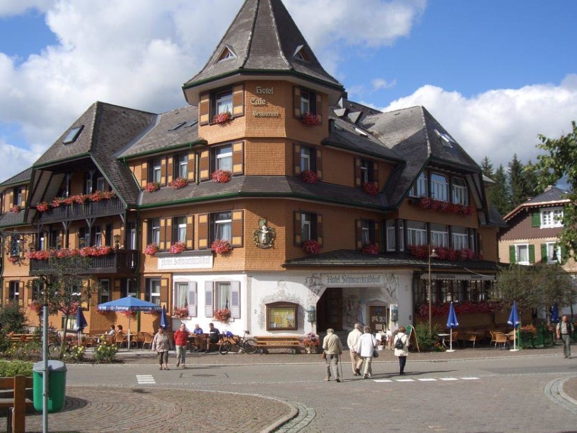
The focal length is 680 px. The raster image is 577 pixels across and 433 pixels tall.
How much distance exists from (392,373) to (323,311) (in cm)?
1153

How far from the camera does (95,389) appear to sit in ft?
53.9

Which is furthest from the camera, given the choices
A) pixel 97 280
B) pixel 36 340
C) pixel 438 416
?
pixel 97 280

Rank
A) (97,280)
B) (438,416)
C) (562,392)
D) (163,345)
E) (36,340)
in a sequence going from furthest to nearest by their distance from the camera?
(97,280), (36,340), (163,345), (562,392), (438,416)

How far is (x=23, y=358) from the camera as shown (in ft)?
80.4

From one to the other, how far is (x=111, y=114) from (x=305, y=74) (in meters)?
14.6

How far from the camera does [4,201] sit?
49282mm

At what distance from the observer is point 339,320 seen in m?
32.5

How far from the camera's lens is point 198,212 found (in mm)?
31941

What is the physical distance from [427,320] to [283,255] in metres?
7.82

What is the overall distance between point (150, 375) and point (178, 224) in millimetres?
13101

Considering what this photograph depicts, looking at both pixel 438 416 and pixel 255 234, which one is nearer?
pixel 438 416

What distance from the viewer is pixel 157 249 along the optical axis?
111ft

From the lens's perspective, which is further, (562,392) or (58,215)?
(58,215)

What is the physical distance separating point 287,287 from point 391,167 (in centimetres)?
1065

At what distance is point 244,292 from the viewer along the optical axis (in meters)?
29.5

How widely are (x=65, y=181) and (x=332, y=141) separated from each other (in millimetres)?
17029

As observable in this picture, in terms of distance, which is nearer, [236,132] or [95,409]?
[95,409]

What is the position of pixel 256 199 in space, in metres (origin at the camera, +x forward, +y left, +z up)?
(29.86, 1.41, 0.75)

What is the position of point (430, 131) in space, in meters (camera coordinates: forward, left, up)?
(38.70, -8.06, 4.80)

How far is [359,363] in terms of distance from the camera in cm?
2088

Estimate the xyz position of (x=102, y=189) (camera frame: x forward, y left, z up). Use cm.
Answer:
(3732, 1021, 145)

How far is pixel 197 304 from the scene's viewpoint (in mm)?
31595
